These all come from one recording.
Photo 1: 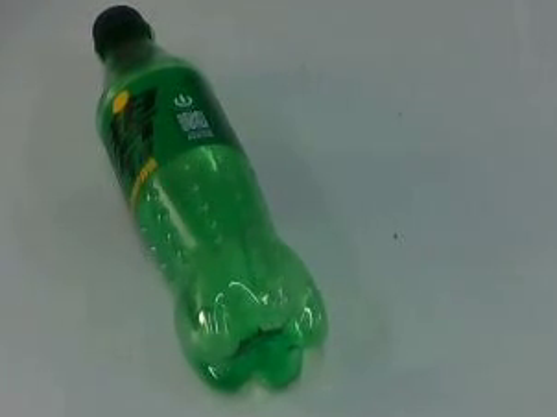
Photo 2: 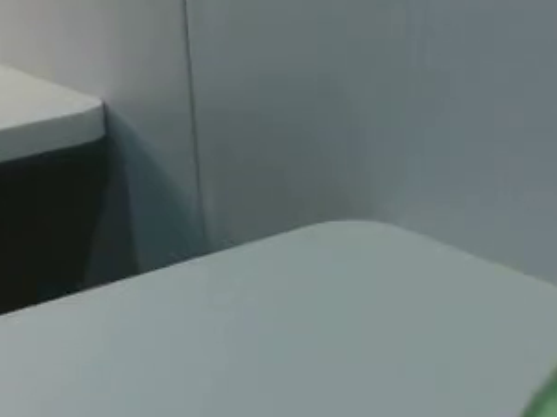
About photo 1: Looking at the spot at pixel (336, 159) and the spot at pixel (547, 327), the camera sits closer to the spot at pixel (547, 327).
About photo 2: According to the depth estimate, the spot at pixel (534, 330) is 48.1 cm from the camera.
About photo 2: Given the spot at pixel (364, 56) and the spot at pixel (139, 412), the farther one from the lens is the spot at pixel (364, 56).
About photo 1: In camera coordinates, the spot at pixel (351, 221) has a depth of 53.4 cm.
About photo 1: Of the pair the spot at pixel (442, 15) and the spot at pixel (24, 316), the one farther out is the spot at pixel (442, 15).
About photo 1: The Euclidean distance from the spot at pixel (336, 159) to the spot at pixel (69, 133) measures 14.1 cm.
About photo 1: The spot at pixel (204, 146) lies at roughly 48.8 cm from the camera.
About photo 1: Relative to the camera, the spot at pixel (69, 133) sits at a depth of 59.0 cm.
